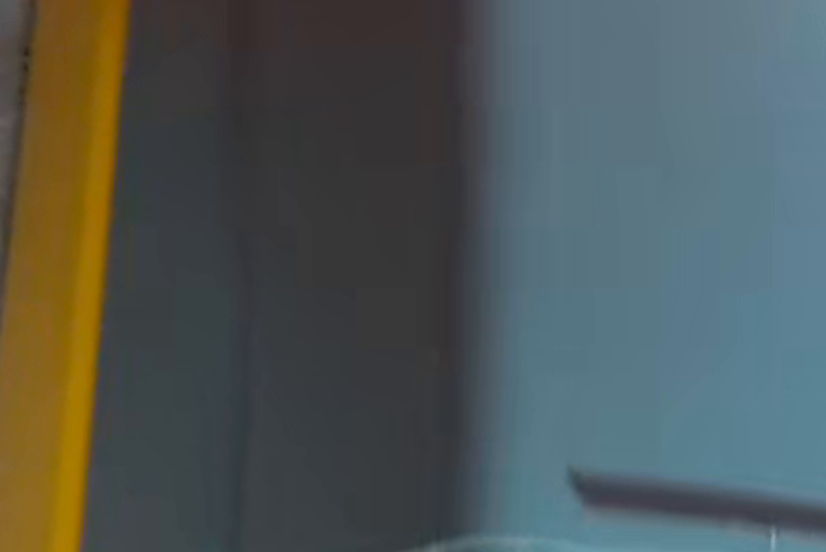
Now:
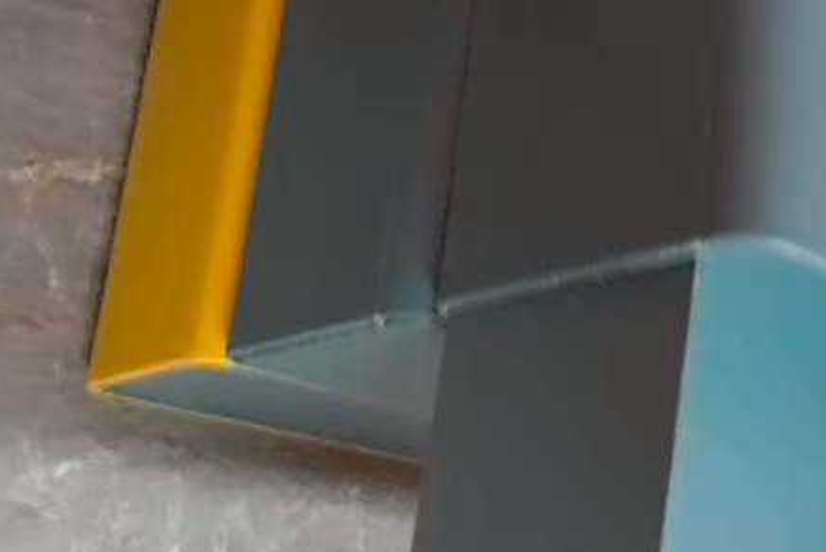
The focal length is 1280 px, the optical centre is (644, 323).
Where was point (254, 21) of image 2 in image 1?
[80, 303]
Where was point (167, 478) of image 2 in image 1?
out of view
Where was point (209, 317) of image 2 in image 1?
out of view
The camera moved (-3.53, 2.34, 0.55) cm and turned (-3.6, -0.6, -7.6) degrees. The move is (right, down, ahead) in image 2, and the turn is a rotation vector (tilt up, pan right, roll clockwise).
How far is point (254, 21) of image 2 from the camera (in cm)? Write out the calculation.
Same point in image 1: (80, 303)
Lens distortion: small, but non-square pixels can throw off triangulation
Depth by eye: about 28.3 cm
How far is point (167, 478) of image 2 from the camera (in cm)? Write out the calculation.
Same point in image 1: out of view, so can't triangulate
Depth by eye: about 33.4 cm
